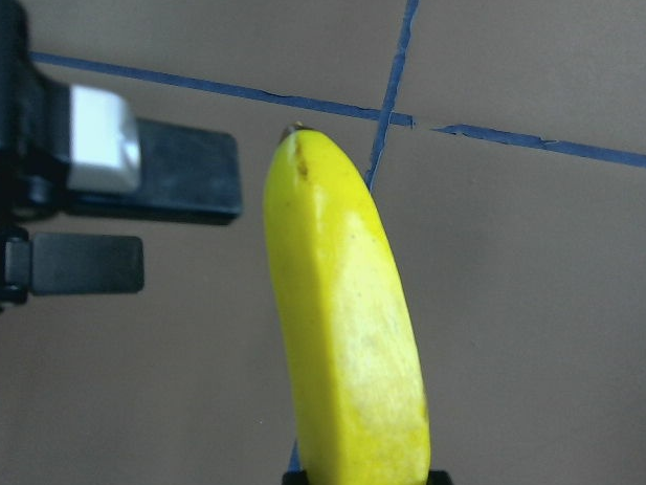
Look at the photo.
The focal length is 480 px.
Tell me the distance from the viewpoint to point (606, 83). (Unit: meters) Estimated at 0.38 meters.
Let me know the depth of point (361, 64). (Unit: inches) 16 inches or so.
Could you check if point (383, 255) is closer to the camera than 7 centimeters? no
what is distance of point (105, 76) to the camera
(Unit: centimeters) Point (105, 76) sits about 46 centimeters away.
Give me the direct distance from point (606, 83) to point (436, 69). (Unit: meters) Best guess: 0.13 meters.
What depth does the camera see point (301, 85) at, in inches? Its depth is about 17 inches.
